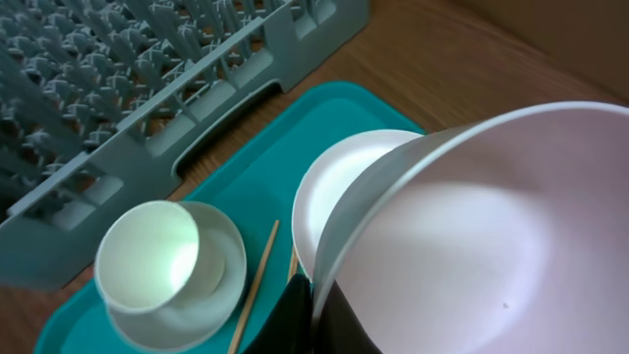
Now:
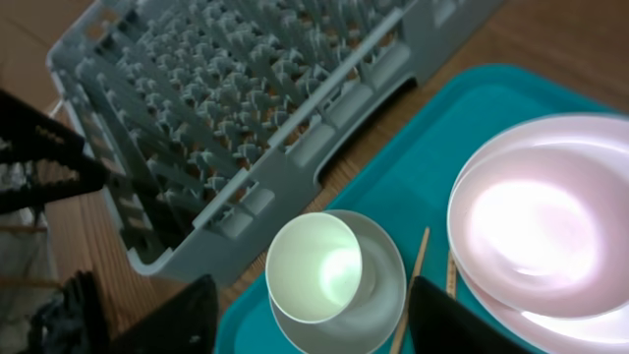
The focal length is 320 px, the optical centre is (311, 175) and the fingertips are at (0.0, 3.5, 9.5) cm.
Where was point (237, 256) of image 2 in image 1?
[74, 252]
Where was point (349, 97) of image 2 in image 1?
[212, 93]
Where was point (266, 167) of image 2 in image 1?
[112, 152]
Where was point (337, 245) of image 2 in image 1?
[181, 235]
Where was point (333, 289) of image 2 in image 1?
[173, 278]
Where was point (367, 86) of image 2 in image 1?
[230, 84]
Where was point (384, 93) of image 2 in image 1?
[248, 94]
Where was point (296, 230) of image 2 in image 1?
[136, 218]
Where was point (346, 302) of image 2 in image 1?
[180, 288]
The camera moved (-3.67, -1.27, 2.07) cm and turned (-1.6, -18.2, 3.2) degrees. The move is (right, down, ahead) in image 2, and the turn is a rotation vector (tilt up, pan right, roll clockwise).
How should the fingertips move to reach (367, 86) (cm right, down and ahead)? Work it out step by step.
Match in image 1: (230, 84)
Lens distortion: small
With the camera's turn undone = (230, 84) rotated by (1.6, 18.2, -3.2) degrees = (328, 79)
Parallax in x = 328 - 367 = -39 px
Pixels from centre = 328 - 311 = 17 px
Depth = (focal length * move right - pixels from centre * move ahead) / parallax = (320 * (-3.67) - 17 * 2.07) / (-39) = (-1174.4 - 35.19) / (-39) = -1209.59 / (-39) = 31.0 cm
Right of the camera = (x - centre x) * depth / focal length = (367 - 311) * 31.0 / 320 = 5.4 cm
Down from the camera = (y - centre y) * depth / focal length = (86 - 175) * 31.0 / 320 = -8.6 cm
From the fingertips = (right, down, depth) - fingertips = (5.4, -8.6, 31.0) - (0.0, 3.5, 9.5) = (5.4, -12.1, 21.5) cm
Between the fingers? no
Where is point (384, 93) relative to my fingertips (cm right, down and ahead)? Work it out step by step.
Match in image 1: (248, 94)
Lens distortion: small
With the camera's turn undone = (248, 94) rotated by (1.6, 18.2, -3.2) degrees = (346, 86)
Parallax in x = 346 - 384 = -38 px
Pixels from centre = 346 - 311 = 35 px
Depth = (focal length * move right - pixels from centre * move ahead) / parallax = (320 * (-3.67) - 35 * 2.07) / (-38) = (-1174.4 - 72.45) / (-38) = -1246.85 / (-38) = 32.8 cm
Right of the camera = (x - centre x) * depth / focal length = (384 - 311) * 32.8 / 320 = 7.5 cm
Down from the camera = (y - centre y) * depth / focal length = (93 - 175) * 32.8 / 320 = -8.4 cm
From the fingertips = (right, down, depth) - fingertips = (7.5, -8.4, 32.8) - (0.0, 3.5, 9.5) = (7.5, -11.9, 23.3) cm
Between the fingers? no
